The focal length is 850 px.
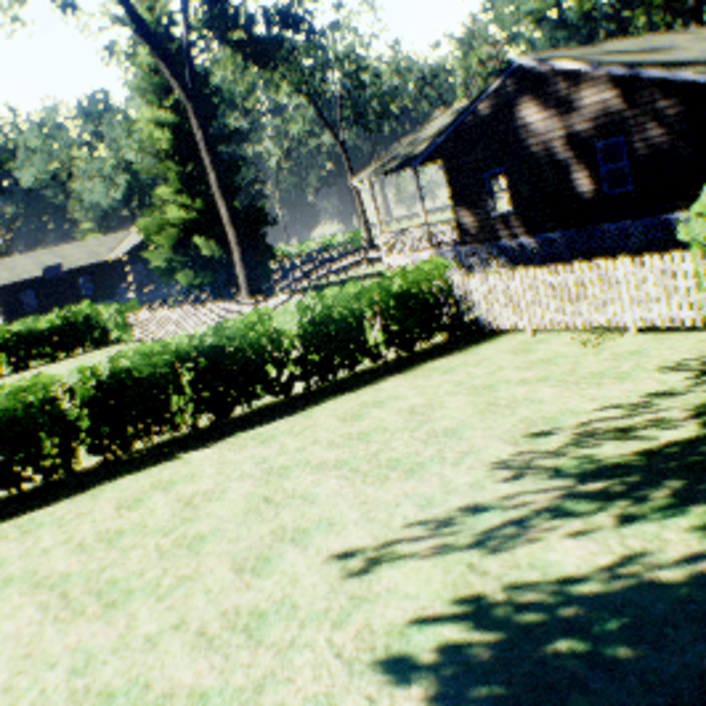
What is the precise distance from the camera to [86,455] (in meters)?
16.3

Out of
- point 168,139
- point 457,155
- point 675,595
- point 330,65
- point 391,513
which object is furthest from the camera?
point 330,65

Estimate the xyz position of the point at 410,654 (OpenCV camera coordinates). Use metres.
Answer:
(0.42, 2.29, 6.37)

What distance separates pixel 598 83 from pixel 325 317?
542 inches

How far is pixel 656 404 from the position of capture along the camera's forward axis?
11127 millimetres

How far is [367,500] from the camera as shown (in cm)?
1001

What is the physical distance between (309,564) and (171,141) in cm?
3557

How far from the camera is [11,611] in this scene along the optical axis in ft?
29.6

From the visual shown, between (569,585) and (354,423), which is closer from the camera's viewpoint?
(569,585)

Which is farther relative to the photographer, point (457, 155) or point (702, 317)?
point (457, 155)

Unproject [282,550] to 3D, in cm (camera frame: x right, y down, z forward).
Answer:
(-77, 214, 902)

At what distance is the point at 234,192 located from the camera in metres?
42.4

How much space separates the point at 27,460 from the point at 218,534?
18.1 feet

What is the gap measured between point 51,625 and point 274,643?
2.82 metres

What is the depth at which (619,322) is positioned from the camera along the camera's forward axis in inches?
615

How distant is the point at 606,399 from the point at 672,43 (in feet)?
68.3

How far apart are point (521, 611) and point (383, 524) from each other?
105 inches

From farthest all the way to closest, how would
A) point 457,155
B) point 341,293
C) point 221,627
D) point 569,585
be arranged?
point 457,155 > point 341,293 > point 221,627 > point 569,585

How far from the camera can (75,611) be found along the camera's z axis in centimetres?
863

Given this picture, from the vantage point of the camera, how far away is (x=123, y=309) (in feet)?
125

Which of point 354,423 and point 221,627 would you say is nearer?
point 221,627

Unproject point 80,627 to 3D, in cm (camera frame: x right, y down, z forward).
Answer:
(-271, 274, 820)

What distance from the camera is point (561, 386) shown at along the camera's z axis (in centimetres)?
1314
